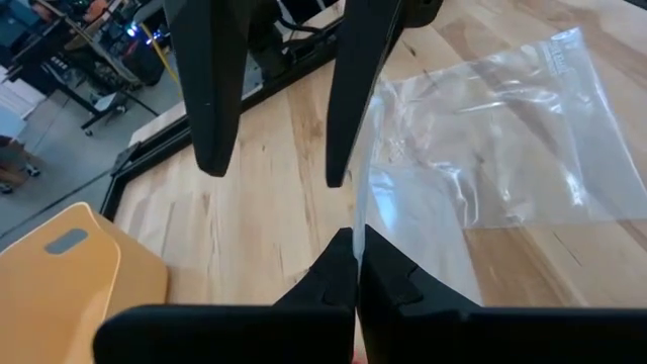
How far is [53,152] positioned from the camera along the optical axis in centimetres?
398.8

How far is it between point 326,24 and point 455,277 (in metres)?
0.477

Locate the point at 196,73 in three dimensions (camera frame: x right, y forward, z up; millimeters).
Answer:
(-34, 86, 29)

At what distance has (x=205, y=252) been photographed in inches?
15.34

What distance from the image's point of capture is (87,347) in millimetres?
395

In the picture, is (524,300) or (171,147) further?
(171,147)

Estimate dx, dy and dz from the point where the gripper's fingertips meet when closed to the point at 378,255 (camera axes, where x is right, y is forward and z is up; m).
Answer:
(0.003, -0.029, 0.002)

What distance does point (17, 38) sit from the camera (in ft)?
10.255

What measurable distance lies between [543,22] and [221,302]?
44.0 centimetres

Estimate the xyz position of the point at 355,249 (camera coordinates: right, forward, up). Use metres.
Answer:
(0.008, 0.084, -0.017)

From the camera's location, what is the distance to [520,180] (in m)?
0.256

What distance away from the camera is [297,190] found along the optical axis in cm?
37.4

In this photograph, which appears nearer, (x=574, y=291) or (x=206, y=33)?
(x=206, y=33)

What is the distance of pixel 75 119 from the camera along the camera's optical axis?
4186 mm

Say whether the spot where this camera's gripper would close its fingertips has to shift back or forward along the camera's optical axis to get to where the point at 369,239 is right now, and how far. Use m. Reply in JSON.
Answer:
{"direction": "back", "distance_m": 0.018}

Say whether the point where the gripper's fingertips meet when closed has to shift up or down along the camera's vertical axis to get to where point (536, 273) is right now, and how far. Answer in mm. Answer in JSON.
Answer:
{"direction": "down", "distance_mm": 40}

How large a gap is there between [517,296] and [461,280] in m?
0.036

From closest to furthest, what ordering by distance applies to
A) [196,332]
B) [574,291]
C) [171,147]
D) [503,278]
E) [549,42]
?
[196,332] < [574,291] < [503,278] < [549,42] < [171,147]

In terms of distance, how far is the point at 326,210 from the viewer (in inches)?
13.28

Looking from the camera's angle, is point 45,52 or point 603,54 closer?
point 603,54

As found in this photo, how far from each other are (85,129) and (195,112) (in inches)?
188.28

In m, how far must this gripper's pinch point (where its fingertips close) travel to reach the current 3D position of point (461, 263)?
0.167

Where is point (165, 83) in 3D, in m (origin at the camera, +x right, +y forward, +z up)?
(-1.712, 3.466, 1.083)

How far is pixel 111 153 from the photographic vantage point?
307.1 cm

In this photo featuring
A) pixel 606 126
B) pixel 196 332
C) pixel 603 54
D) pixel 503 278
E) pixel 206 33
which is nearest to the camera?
pixel 196 332

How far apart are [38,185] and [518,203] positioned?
15.271 feet

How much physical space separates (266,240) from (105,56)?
4.075m
